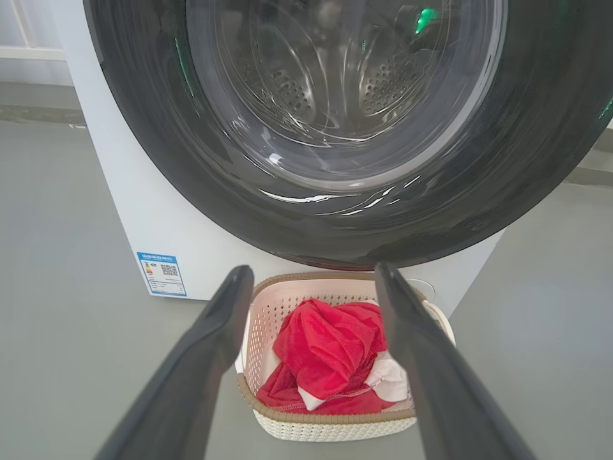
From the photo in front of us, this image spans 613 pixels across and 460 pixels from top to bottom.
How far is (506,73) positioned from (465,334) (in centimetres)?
50.6

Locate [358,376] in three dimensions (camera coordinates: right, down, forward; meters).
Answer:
(0.077, 0.218, 0.445)

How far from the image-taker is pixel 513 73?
1.089 ft

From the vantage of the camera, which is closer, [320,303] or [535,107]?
[535,107]

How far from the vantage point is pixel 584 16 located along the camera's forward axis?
0.273 meters

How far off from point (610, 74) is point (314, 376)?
476 mm

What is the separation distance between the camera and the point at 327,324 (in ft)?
1.497

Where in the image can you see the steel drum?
[389, 89]

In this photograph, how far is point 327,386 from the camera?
0.405 metres

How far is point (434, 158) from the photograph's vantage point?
0.386m

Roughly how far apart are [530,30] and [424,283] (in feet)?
1.179

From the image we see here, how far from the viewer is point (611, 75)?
0.278 meters

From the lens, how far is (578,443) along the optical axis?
484 millimetres

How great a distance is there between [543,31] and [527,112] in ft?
0.254

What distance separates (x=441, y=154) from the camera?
1.257 feet

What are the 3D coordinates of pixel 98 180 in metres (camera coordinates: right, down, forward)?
(-0.530, -0.126, 0.788)

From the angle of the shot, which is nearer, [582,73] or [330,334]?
[582,73]
